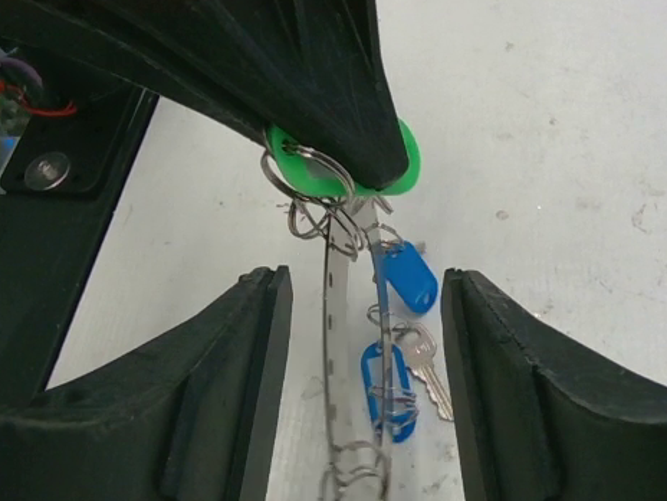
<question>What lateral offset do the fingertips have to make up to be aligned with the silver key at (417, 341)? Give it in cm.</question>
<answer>2.5 cm right</answer>
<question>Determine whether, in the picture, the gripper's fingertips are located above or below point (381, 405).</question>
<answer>above</answer>
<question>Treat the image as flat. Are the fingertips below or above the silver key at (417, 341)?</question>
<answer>above</answer>
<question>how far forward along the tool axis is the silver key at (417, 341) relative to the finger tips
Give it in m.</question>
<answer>0.073 m</answer>
